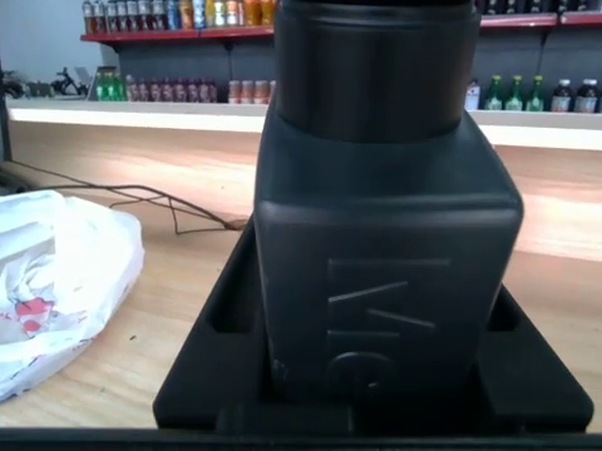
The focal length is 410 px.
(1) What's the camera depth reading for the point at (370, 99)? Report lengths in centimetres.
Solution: 6.0
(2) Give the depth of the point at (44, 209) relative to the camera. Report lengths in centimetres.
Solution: 51.1
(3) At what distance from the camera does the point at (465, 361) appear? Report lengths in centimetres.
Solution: 6.9
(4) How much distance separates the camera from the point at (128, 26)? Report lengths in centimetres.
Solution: 213.5
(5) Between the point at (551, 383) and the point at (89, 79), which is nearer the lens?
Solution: point at (551, 383)
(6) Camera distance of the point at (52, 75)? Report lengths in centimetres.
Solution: 285.1
